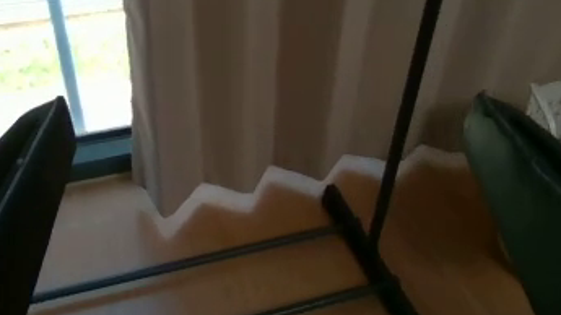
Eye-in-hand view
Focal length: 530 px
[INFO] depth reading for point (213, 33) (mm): 1002
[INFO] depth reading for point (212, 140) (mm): 1173
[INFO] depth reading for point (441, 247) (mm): 1225
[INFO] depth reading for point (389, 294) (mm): 1083
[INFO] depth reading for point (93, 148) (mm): 1290
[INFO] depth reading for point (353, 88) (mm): 1205
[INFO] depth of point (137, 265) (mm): 1116
